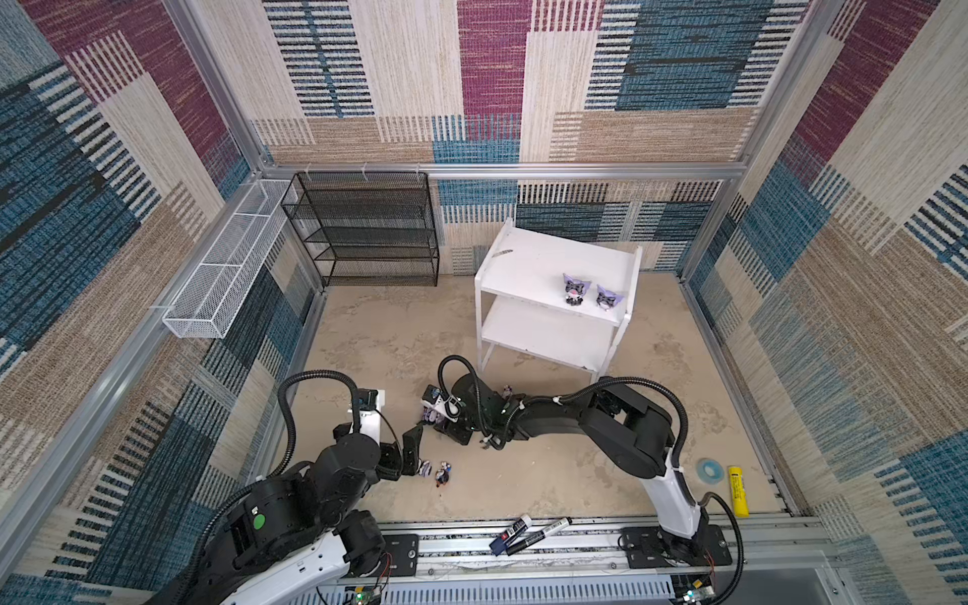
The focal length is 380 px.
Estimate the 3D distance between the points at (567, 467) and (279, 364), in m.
0.80
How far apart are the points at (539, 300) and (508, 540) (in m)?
0.47
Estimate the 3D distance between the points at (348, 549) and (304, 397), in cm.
45.3
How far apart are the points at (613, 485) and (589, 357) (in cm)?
28.3
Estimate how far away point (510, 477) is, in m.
0.84
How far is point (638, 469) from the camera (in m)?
0.54
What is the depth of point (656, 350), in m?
1.05
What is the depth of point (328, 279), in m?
1.13
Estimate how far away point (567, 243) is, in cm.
82.9
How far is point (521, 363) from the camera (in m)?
1.03
